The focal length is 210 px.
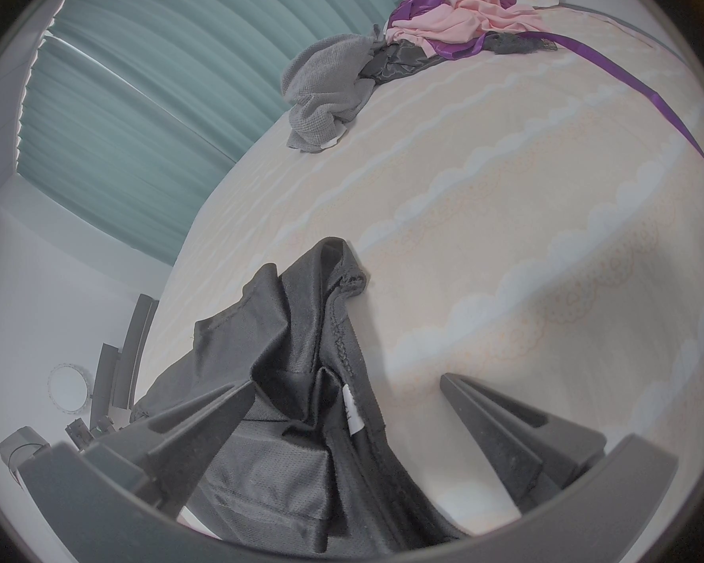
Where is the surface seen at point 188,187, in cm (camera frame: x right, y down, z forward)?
(-136.5, -79.8, 133.9)

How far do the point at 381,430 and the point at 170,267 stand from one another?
2.871m

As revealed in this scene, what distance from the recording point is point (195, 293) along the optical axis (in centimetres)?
33.8

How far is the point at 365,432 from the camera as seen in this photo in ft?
0.260

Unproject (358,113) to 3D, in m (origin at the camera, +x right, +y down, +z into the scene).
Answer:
(0.012, -0.245, 0.250)

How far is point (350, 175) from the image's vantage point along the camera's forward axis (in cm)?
18.1

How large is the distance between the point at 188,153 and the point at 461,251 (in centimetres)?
188.8

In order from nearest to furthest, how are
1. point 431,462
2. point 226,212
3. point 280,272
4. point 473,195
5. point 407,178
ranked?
point 431,462 < point 473,195 < point 407,178 < point 280,272 < point 226,212

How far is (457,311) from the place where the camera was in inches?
3.42

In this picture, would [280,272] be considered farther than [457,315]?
Yes

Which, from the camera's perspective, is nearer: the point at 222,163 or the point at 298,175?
the point at 298,175

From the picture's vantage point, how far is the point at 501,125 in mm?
106

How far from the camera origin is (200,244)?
509 millimetres

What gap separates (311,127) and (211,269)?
0.285m

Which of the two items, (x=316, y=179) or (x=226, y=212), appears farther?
(x=226, y=212)

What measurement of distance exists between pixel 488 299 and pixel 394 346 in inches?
1.90

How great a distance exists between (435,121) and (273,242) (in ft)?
0.650

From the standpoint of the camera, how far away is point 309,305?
117 millimetres

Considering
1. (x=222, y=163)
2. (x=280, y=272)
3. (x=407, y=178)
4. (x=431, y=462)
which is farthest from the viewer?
(x=222, y=163)

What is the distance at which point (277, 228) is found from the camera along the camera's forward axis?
221 mm

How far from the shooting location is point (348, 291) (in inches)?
4.71

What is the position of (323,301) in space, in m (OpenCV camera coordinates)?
(-0.016, 0.012, 0.118)

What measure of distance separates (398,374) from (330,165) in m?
0.220
